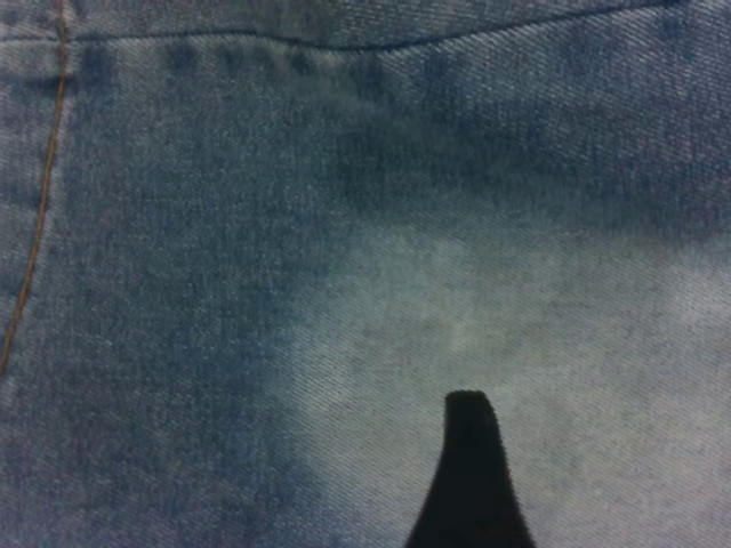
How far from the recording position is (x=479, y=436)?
10.7 cm

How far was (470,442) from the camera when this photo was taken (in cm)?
10.6

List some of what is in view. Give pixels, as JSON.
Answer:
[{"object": "faded denim", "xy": [343, 287]}]
